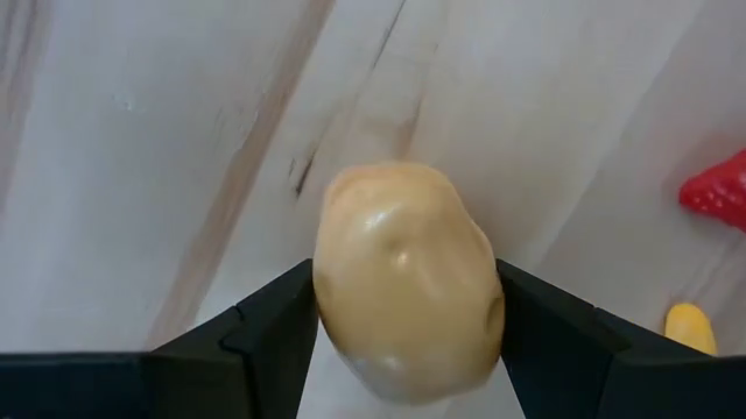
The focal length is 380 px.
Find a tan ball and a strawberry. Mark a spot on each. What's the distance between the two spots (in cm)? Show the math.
Tan ball: at (408, 286), depth ≈ 8.1 cm
Strawberry: at (713, 192), depth ≈ 10.1 cm
Difference in the image plane ≈ 8.7 cm
Depth difference = 10.1 - 8.1 = 2.0 cm
Total distance = sqrt(difference in the image plane^2 + depth difference^2) = sqrt(8.7^2 + 2.0^2) = 8.9 cm
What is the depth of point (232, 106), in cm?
10.1
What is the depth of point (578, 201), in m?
0.110
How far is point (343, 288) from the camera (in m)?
0.084
